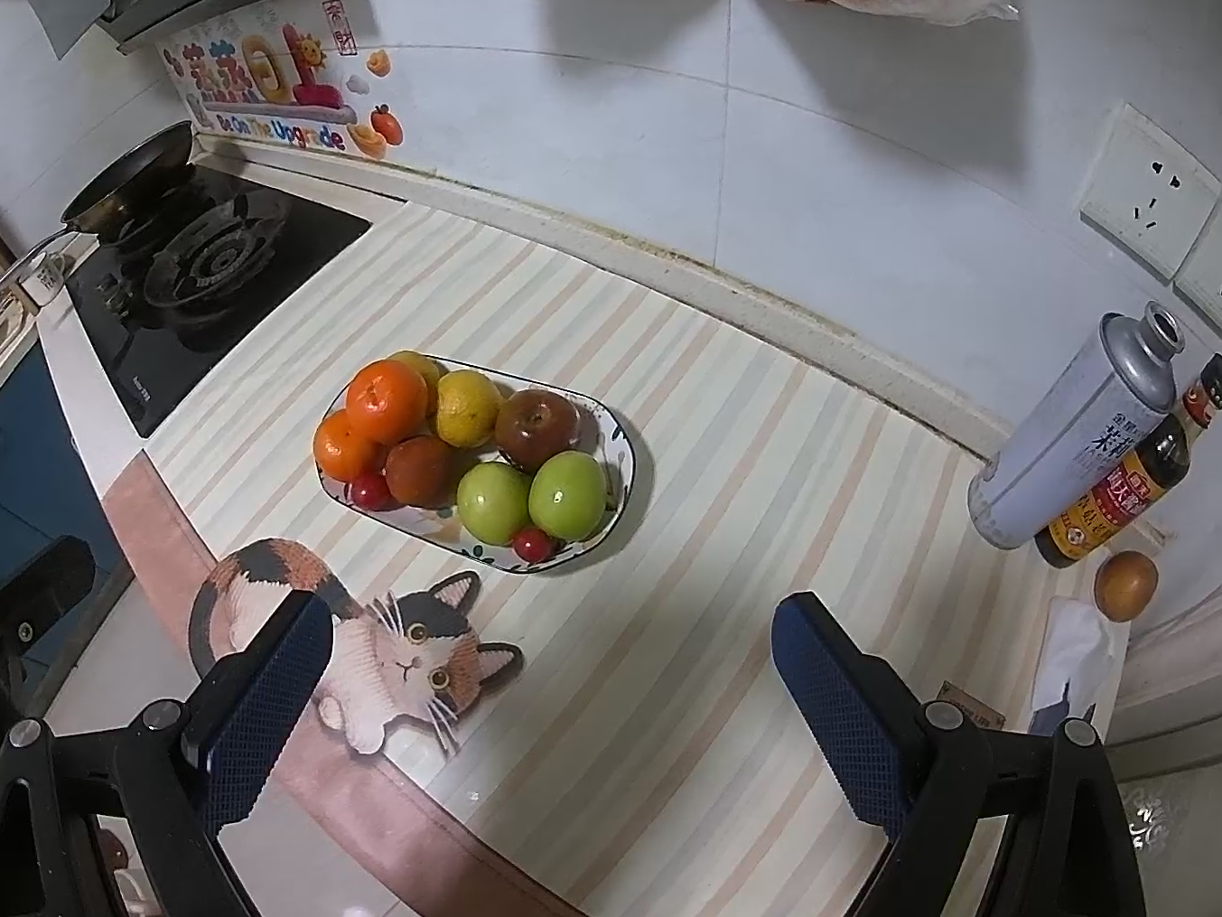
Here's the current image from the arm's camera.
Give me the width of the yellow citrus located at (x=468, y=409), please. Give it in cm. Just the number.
4.7
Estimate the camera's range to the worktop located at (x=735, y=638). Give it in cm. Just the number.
36.6
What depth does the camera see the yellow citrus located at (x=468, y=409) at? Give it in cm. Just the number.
42.2
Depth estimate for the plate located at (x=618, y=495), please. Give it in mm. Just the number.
410
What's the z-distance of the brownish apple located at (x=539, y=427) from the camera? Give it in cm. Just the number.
40.5
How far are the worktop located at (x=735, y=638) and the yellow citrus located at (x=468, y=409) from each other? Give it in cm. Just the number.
26.0
